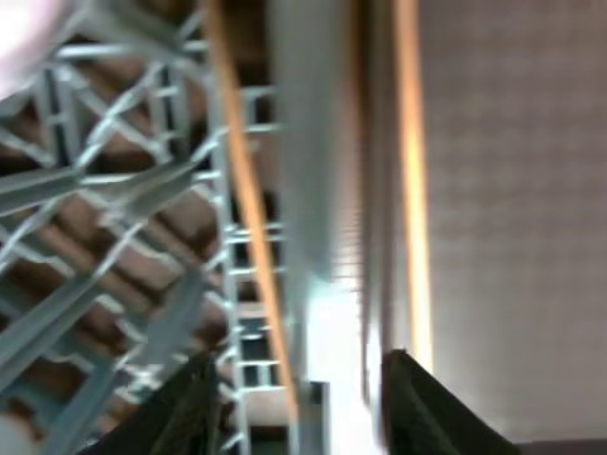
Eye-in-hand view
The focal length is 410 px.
What is the true 3D distance from the surface at column 159, row 124 to the surface at column 478, row 307?
19 cm
What's the distance from my viewpoint to the surface at column 159, row 124?
18 cm
Is the surface at column 194, row 104 located more distant from the camera compared to the surface at column 467, row 301? (Y/N)
N
what is distance of the surface at column 66, row 57 to the camera
17 cm
How far does the camera sit from the surface at column 208, row 49?
17 cm
Find the distance between the surface at column 208, row 49 and the surface at column 168, row 100.
3 cm
Let me know whether the surface at column 478, row 307 is farther from the camera than 50 cm. (Y/N)
N
